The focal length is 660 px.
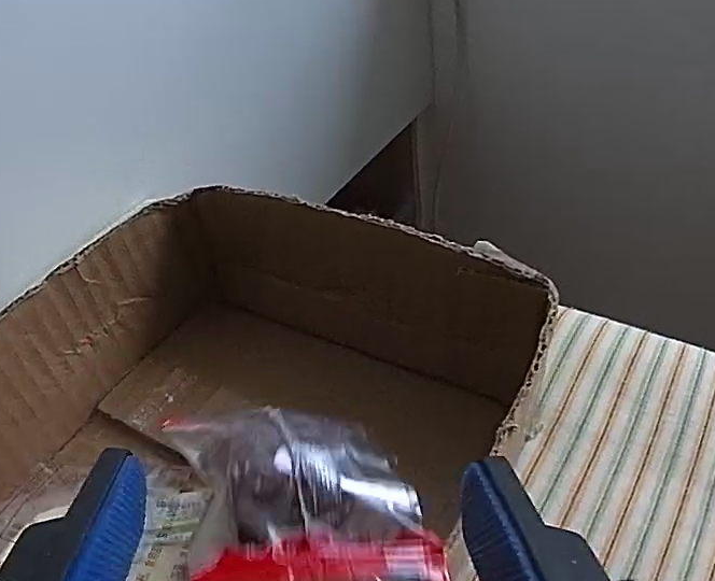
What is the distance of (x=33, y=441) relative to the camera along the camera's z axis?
0.23m

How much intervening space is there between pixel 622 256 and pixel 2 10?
0.66 meters

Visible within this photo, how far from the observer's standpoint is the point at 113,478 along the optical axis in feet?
0.33

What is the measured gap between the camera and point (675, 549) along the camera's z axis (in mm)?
193

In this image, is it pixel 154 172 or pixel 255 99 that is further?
pixel 255 99

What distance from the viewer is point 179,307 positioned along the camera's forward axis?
286mm

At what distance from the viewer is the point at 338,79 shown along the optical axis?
0.57 meters

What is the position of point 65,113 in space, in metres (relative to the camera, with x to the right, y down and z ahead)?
(-0.160, -0.099, 0.333)

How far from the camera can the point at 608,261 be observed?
73.5cm

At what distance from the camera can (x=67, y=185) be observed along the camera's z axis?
350 mm

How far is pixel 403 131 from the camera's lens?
0.76 m

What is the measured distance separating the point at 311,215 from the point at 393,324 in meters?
0.05

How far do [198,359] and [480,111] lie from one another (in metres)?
0.55

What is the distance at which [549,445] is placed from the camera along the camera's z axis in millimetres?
231

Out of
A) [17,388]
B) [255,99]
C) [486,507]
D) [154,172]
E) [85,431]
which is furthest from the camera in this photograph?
[255,99]

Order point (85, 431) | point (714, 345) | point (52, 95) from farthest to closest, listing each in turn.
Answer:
point (714, 345) > point (52, 95) > point (85, 431)

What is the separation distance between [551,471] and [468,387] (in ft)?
0.15

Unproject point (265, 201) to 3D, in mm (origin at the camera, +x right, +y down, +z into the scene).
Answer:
(-36, -35, 256)

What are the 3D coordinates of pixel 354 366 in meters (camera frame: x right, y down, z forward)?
(-0.001, 0.030, 0.266)

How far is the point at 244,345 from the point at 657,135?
523 millimetres

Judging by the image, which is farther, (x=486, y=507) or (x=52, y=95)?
(x=52, y=95)

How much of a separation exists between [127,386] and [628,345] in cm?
21.0

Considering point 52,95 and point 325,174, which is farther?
point 325,174
